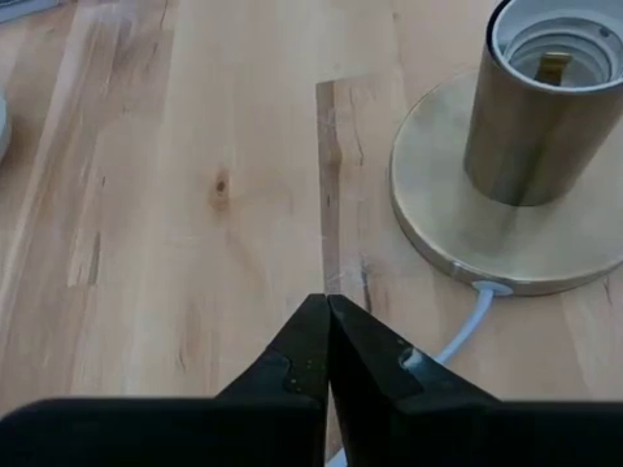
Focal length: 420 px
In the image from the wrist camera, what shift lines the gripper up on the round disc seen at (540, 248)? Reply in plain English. Jog 73 millimeters to the right and 3 millimeters up.
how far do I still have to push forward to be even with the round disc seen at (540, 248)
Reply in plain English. 33 millimeters along the approach axis.
